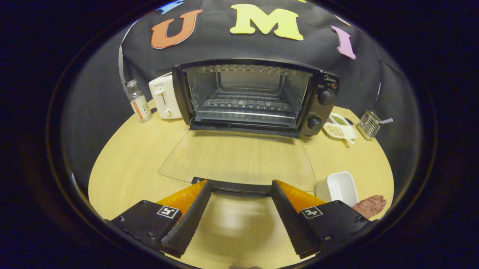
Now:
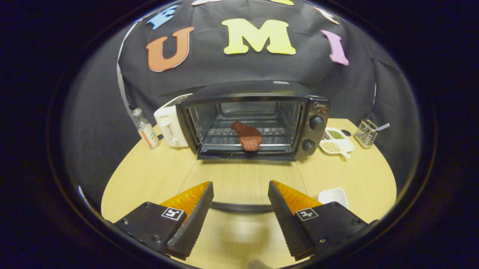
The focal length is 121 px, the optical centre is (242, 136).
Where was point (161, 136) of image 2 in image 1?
[154, 109]
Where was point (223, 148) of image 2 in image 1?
[220, 118]
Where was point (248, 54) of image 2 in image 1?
[254, 35]
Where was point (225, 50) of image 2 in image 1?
[231, 30]
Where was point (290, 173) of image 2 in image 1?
[292, 152]
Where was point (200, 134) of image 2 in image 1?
[196, 101]
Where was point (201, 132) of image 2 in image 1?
[196, 100]
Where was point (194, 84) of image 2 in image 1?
[194, 59]
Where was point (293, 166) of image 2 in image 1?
[296, 144]
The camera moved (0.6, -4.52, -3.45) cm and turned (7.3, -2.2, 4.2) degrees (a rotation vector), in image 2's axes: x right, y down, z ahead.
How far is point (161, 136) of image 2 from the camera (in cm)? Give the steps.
Match in image 1: (154, 109)
Lens distortion: too large to triangulate
Depth by eye ~ 47.2 cm
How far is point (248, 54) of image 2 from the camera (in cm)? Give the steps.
Match in image 1: (254, 35)
Lens distortion: too large to triangulate
Depth by eye ~ 44.7 cm
